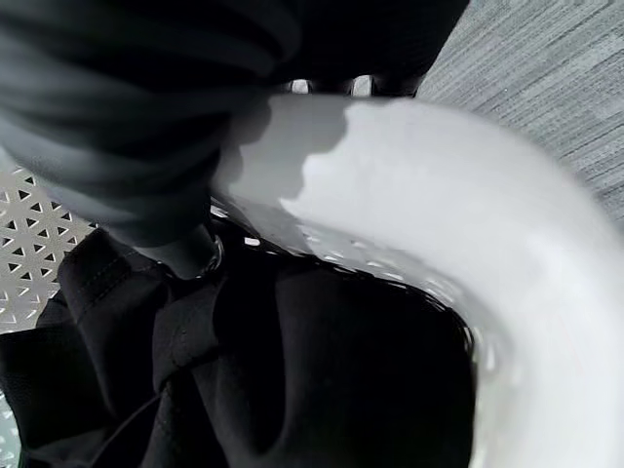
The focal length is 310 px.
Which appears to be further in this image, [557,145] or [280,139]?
[557,145]

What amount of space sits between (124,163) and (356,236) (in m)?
0.057

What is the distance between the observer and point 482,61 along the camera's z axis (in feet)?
2.227

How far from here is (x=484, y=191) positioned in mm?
68

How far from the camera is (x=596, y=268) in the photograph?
6.3cm

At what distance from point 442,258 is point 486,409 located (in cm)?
5.2

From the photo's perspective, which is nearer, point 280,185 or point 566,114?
point 280,185

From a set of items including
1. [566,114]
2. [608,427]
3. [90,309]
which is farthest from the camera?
[566,114]

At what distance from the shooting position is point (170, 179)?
6.7 cm

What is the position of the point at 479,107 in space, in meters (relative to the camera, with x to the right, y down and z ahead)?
(0.396, -0.307, 0.673)

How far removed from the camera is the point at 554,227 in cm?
6.5

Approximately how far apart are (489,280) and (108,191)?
0.088 meters

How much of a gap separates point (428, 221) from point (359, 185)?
0.062ft

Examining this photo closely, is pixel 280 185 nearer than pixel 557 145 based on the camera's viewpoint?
Yes

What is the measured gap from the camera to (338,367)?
0.297 feet

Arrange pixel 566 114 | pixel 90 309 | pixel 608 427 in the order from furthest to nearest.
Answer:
pixel 566 114
pixel 90 309
pixel 608 427

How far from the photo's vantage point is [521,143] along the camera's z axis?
0.221 ft

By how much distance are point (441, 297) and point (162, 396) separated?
93 millimetres

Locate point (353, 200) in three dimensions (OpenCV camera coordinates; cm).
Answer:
(1.5, -1.2, 7.9)

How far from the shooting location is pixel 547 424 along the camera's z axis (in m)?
0.074

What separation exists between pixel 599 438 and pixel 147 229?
0.116 m

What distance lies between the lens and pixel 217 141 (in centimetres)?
7.5

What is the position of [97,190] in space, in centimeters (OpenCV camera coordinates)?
(-4.3, -1.2, 6.6)
